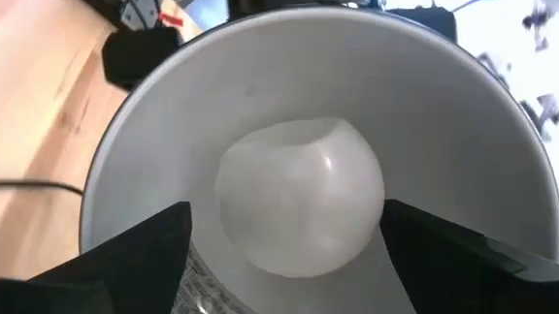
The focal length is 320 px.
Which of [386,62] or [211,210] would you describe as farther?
[211,210]

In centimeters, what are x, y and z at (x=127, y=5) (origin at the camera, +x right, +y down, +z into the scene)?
(-23.5, -23.5, 47.8)

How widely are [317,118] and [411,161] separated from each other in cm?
3.9

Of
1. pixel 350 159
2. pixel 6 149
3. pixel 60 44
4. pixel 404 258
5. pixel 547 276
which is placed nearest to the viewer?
pixel 547 276

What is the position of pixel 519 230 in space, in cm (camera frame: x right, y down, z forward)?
(7.4, 2.3, 9.9)

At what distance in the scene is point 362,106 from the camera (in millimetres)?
118

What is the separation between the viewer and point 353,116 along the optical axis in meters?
0.122

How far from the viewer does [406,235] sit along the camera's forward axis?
0.091 metres

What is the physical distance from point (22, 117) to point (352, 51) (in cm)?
38.4

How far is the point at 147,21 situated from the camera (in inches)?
20.39

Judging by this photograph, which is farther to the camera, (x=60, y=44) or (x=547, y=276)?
(x=60, y=44)

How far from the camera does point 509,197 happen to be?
100mm

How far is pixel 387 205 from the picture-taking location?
10.3cm

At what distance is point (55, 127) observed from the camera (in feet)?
1.177

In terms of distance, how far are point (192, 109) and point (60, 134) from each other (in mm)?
342

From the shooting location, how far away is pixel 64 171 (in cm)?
34.9

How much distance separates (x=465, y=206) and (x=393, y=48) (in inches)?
2.43

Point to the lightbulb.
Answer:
(301, 198)
